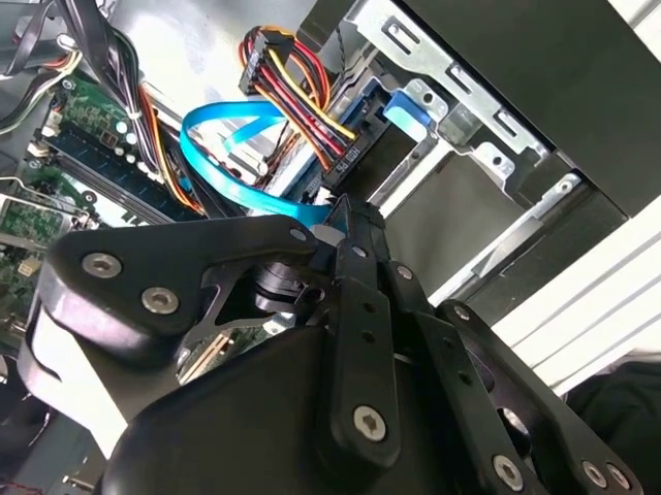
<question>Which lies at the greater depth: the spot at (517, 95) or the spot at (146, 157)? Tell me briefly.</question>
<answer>Probably the spot at (146, 157).</answer>
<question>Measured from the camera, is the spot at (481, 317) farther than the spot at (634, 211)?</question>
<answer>yes</answer>
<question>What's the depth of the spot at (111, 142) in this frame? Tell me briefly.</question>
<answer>Depth: 11.4 in.</answer>
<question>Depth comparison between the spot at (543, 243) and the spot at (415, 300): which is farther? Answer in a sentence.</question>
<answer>The spot at (543, 243) is the farther one.</answer>
